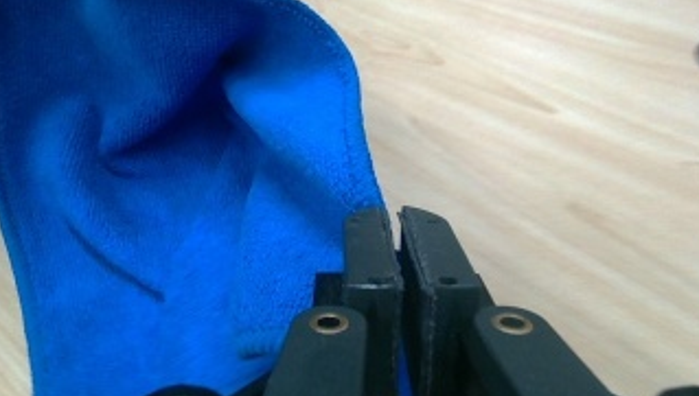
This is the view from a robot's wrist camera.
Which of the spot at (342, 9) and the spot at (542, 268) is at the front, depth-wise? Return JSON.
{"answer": "spot at (542, 268)"}

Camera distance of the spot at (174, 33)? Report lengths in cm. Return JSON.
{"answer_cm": 18.4}

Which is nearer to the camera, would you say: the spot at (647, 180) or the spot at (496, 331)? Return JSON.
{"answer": "spot at (496, 331)"}

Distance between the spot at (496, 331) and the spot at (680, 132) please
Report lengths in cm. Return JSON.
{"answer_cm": 22.9}

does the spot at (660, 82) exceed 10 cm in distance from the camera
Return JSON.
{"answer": true}

